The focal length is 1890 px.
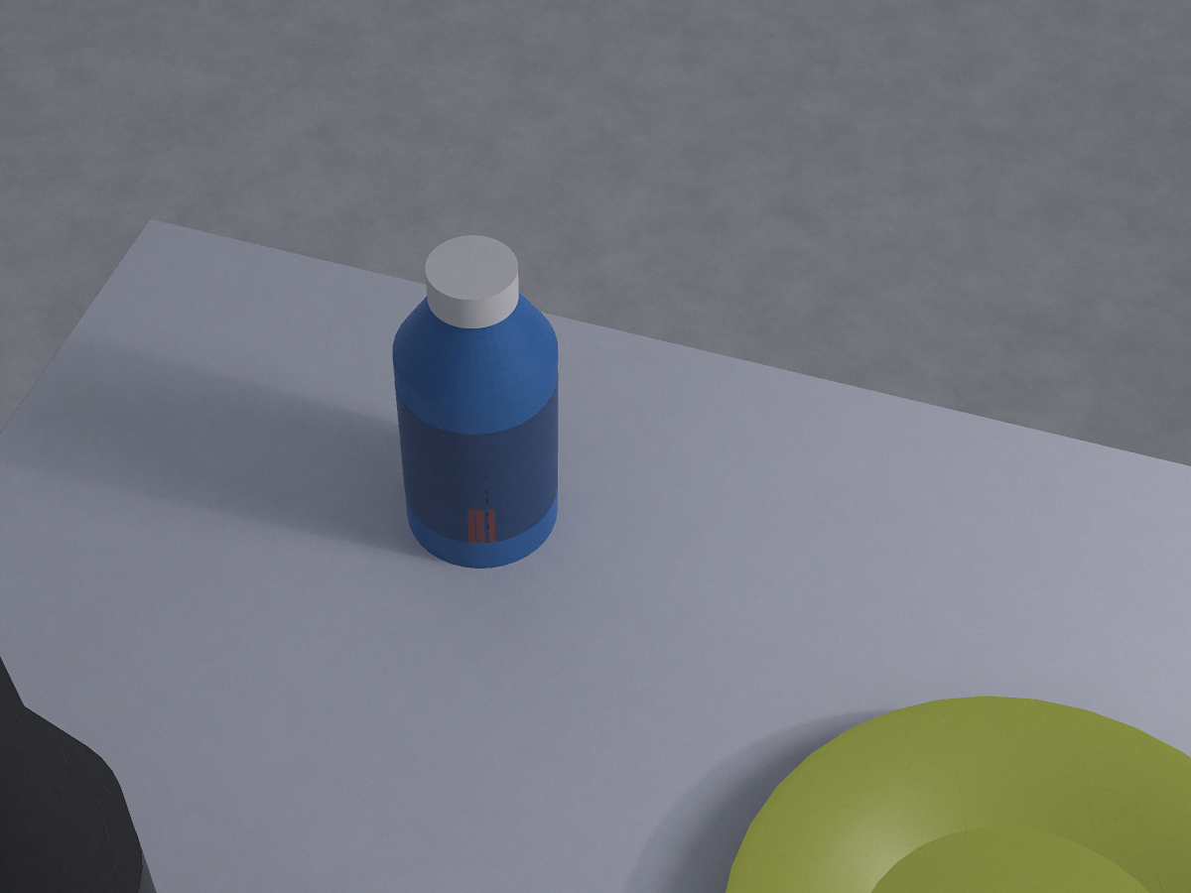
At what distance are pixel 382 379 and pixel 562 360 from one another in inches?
2.82

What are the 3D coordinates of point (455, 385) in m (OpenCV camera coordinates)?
(-0.046, -0.020, 0.618)

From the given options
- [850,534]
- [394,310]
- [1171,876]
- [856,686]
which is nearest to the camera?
[1171,876]

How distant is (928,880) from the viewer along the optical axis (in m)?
0.602

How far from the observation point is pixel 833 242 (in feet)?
7.181

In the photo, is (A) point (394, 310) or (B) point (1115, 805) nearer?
(B) point (1115, 805)

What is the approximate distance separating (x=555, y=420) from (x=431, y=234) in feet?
5.111

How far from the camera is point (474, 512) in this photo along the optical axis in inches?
26.01

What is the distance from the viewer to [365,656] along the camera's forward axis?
0.660 meters

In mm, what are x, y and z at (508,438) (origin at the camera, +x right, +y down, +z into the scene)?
(-29, -3, 635)

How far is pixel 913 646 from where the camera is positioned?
0.666 meters

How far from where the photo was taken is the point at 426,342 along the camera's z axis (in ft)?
2.033

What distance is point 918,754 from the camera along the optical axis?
621 millimetres

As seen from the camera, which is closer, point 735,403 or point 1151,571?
point 1151,571

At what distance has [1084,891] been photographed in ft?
1.971

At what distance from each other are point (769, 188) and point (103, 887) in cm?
187.3

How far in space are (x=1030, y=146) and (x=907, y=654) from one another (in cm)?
175.2
